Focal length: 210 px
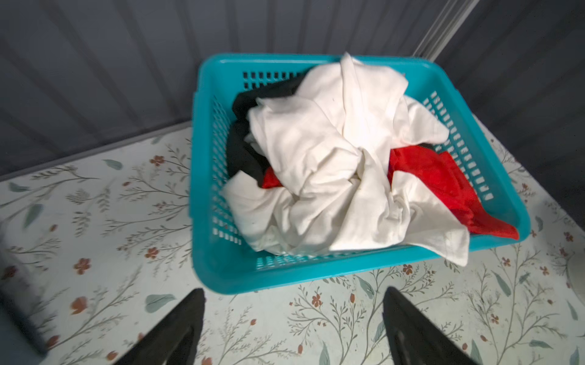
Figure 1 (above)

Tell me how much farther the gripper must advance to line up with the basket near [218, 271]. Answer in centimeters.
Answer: 6.0
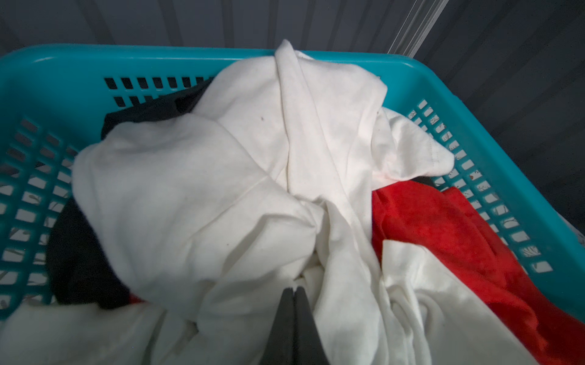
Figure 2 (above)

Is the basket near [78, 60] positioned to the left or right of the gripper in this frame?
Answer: left
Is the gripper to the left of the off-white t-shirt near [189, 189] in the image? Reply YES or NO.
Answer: NO.
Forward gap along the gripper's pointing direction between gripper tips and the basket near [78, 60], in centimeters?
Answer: 10.0
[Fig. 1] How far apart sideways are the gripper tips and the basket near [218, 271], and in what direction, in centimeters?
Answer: 6.0 to the left
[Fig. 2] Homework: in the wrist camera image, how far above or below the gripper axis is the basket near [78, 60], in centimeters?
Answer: 9.5 up
